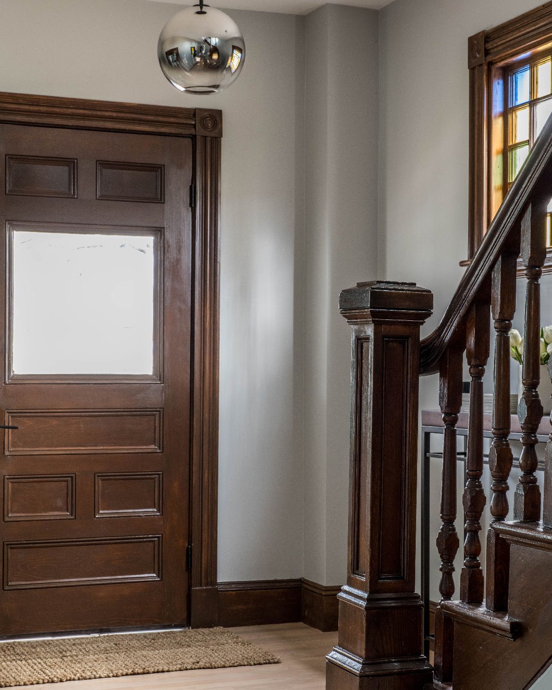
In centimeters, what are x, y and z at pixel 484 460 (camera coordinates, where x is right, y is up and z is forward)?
(55, -31, 297)

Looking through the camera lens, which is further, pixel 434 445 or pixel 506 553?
pixel 434 445

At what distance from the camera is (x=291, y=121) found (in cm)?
519

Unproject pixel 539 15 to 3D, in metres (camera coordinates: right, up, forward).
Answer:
(0.93, 1.16, 4.03)

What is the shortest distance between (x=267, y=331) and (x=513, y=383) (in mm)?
1377

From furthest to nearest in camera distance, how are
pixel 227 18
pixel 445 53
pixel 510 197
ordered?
pixel 445 53 → pixel 227 18 → pixel 510 197

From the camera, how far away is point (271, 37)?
5154 millimetres

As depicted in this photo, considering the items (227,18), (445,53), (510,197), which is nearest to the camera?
(510,197)

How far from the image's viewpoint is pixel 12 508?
4664mm

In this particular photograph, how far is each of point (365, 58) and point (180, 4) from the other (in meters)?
0.86

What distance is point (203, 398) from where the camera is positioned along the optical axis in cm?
496

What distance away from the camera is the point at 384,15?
510 cm

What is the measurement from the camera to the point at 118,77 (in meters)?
4.87

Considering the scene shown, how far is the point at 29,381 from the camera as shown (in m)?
4.70

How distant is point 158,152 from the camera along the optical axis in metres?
4.94

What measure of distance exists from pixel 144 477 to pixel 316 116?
179 cm

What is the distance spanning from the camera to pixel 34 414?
4.71 metres

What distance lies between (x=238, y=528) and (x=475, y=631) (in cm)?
268

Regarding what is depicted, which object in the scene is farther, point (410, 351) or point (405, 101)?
point (405, 101)

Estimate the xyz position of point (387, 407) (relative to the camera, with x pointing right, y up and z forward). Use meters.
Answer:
(0.25, -0.14, 2.55)

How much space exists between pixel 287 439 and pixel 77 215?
1.37 metres

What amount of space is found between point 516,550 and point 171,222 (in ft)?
9.74

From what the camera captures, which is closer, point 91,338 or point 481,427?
point 481,427
